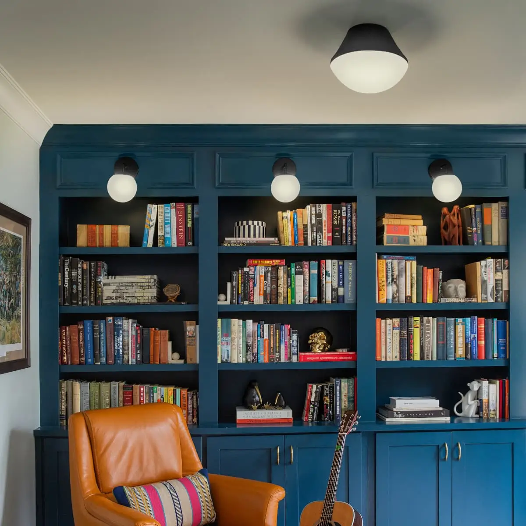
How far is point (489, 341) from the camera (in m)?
3.727
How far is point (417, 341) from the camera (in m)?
3.705
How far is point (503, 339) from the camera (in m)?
3.725
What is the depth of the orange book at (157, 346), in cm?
365.2
